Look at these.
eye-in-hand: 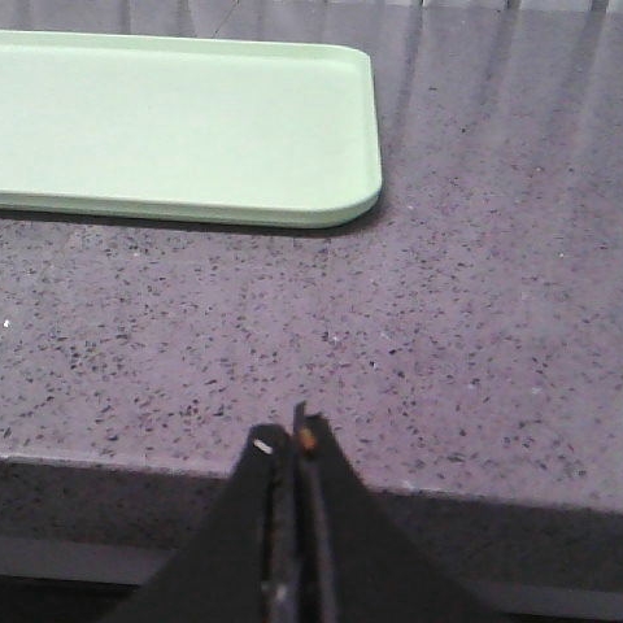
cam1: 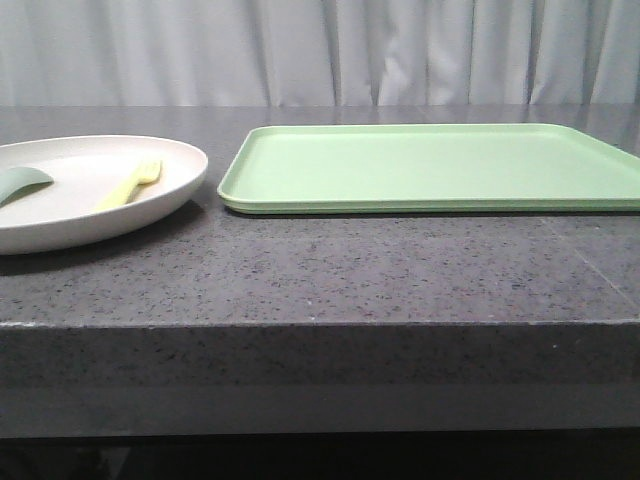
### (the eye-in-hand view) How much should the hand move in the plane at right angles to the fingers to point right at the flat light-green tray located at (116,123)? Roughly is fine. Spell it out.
Left by ninety-nine millimetres, then up by thirty-four millimetres

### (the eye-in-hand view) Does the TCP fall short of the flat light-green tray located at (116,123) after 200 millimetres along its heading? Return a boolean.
True

